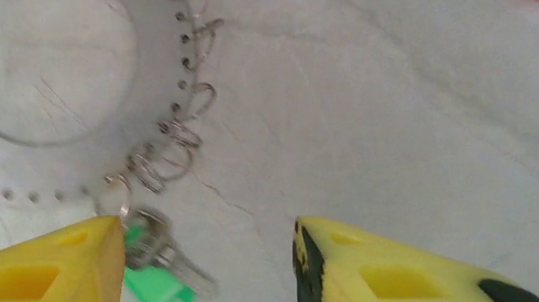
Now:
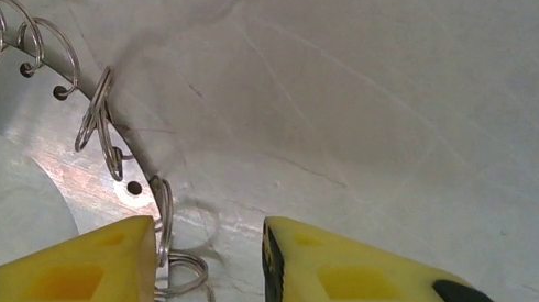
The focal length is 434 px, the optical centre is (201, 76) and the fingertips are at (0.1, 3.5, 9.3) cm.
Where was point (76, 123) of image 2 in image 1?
[175, 36]
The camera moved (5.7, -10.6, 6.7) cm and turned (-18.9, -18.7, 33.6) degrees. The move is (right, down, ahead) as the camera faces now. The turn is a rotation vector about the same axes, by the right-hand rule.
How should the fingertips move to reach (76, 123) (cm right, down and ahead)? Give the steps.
Match in image 1: (175, 36)
Lens distortion: small
Without the rotation = (175, 36) rotated by (18.9, 18.7, -33.6) degrees = (251, -133)
Shift in y = -133 - 123 = -256 px
Pixels from centre = -133 - 76 = -209 px
Depth = (focal length * move down - pixels from centre * move ahead) / shift = (434 * (-10.6) - (-209) * 6.7) / (-256) = (-4600.4 - (-1400.3)) / (-256) = -3200.1 / (-256) = 12.5 cm
Right of the camera = (x - centre x) * depth / focal length = (76 - 201) * 12.5 / 434 = -3.6 cm
Down from the camera = (y - centre y) * depth / focal length = (123 - 76) * 12.5 / 434 = 1.4 cm
Offset = (right, down, depth) - fingertips = (-3.6, 1.4, 12.5) - (0.1, 3.5, 9.3) = (-3.7, -2.1, 3.2) cm
Between the fingers? no
